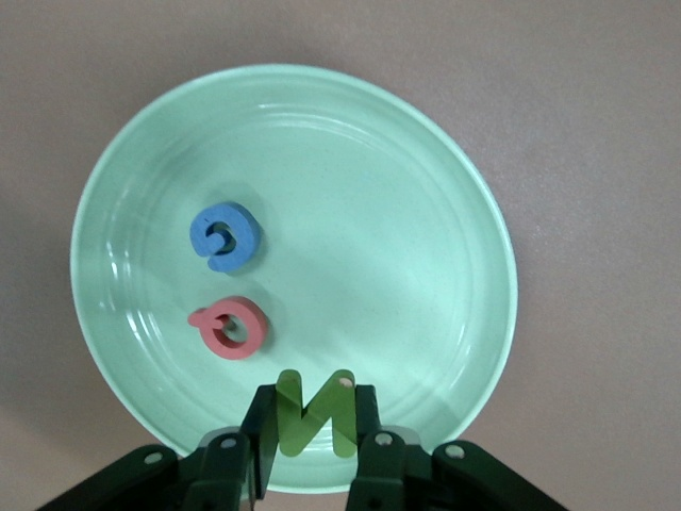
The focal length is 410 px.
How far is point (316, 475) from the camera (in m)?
0.20
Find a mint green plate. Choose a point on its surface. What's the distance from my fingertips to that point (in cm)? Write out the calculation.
Where the fingertips would meet: pixel (315, 407), depth ~ 16.4 cm
Mint green plate: pixel (379, 276), depth ~ 19.4 cm
Forward = object depth - fingertip depth = 19.4 - 16.4 = 3.0 cm
Right of the fingertips ~ 2.8 cm
Down from the fingertips ~ -5.1 cm
Distance = sqrt(forward**2 + right**2 + down**2) = sqrt(3.0**2 + 2.8**2 + (-5.1)**2) = 6.5 cm
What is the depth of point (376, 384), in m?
0.21
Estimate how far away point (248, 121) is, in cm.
17.9
